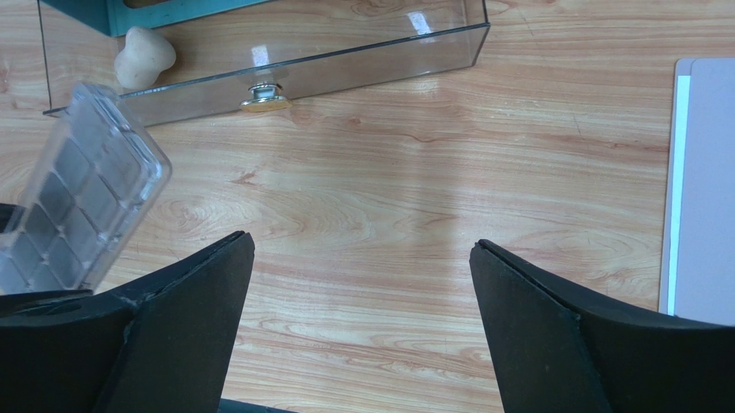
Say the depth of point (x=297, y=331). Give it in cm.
~32.7 cm.
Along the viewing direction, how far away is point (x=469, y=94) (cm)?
~30.4 cm.
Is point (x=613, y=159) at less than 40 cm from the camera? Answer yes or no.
Yes.
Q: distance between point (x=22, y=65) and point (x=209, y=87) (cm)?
~26.4 cm.
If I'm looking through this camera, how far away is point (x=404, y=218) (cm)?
~31.3 cm.
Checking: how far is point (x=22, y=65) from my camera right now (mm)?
~370 mm.
